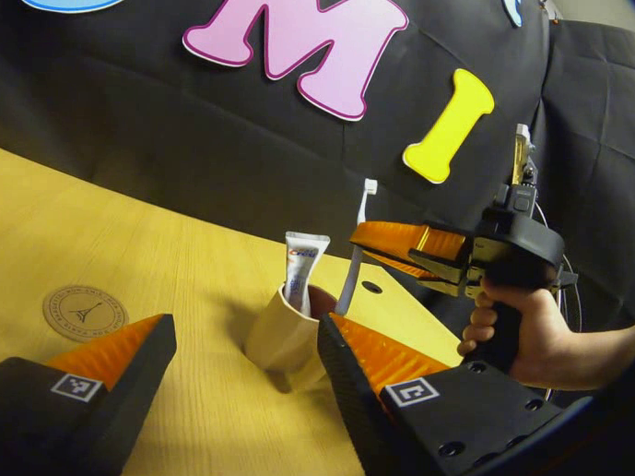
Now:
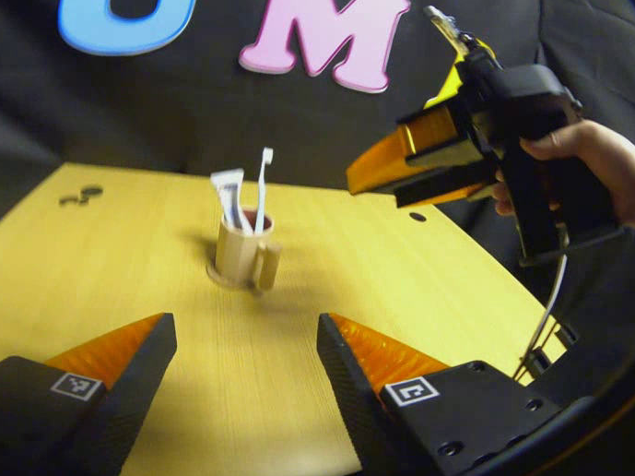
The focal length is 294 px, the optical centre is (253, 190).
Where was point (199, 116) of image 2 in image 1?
[117, 106]
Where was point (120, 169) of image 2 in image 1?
[23, 158]
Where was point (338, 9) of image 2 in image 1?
[321, 7]
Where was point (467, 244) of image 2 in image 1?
[426, 321]
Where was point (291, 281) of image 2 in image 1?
hidden
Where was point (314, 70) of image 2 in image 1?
[275, 73]
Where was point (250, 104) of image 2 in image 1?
[182, 102]
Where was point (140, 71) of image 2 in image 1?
[69, 38]
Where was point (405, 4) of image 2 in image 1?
[402, 20]
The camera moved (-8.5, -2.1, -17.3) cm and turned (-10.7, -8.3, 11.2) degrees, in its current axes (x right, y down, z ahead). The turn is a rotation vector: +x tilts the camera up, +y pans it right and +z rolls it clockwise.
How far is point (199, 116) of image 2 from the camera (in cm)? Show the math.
Same point in image 1: (117, 106)
Lens distortion: too large to triangulate
Depth by eye ≈ 61.7 cm
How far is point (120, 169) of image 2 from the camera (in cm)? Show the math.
Same point in image 1: (23, 158)
Lens distortion: too large to triangulate
Depth by eye ≈ 68.8 cm
